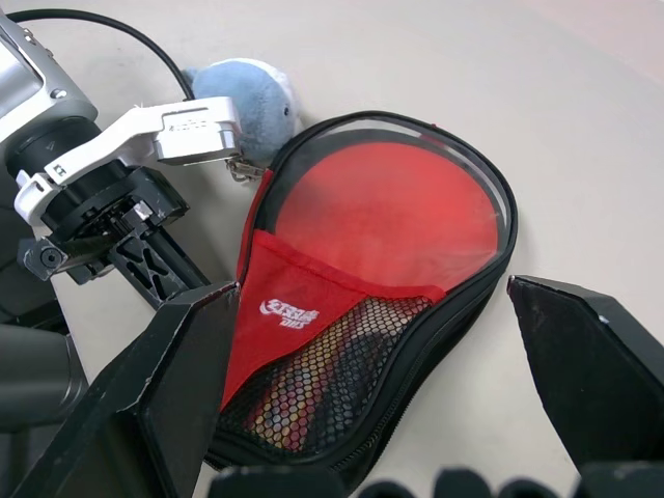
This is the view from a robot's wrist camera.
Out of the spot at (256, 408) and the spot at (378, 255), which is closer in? The spot at (256, 408) is nearer the lens.
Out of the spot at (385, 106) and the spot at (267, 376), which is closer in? The spot at (267, 376) is nearer the lens.
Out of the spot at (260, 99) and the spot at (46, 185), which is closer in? The spot at (46, 185) is nearer the lens.
